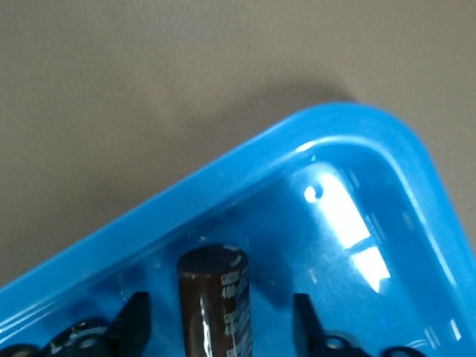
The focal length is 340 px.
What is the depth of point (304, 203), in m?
0.15
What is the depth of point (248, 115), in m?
0.14
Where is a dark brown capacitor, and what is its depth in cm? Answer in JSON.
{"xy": [216, 314], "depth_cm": 13.2}
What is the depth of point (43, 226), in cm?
15.5
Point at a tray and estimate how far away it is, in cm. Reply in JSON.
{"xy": [371, 125], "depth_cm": 11.1}
